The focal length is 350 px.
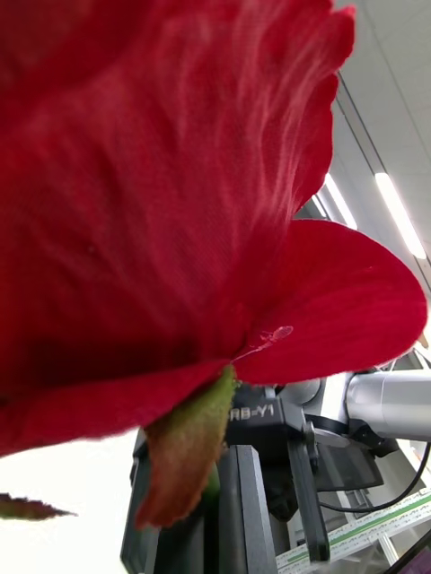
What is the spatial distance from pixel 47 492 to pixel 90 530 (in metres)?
0.09

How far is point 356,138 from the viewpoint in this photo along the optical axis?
4.13 meters

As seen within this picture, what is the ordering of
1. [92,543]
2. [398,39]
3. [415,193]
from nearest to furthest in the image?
[92,543] < [398,39] < [415,193]

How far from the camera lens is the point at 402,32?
2.77 m

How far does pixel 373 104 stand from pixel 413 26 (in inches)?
35.83

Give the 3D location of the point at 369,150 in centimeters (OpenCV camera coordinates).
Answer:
(181.5, -160.0, 407.1)

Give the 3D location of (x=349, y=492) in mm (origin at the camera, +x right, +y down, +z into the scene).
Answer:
(1082, 1638, 2771)

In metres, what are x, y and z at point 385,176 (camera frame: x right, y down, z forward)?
(2.020, -1.307, 4.106)

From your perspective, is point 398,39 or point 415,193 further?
point 415,193

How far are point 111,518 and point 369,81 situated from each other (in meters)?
4.09

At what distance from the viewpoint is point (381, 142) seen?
150.15 inches

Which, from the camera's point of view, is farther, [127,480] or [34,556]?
[127,480]

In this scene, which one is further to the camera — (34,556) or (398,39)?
(398,39)

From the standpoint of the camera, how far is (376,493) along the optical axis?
8.817 ft

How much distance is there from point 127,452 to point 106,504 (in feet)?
0.38

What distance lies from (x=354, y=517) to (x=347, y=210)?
416.3cm

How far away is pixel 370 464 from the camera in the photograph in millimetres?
2114

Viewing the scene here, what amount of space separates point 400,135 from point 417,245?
4.753 ft

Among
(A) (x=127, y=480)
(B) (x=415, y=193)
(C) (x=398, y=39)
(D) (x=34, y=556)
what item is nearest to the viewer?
(D) (x=34, y=556)

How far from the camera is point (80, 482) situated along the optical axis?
1.700 ft

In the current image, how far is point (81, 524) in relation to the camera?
481 mm

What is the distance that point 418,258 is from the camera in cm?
445.7

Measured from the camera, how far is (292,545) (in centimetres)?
300.1
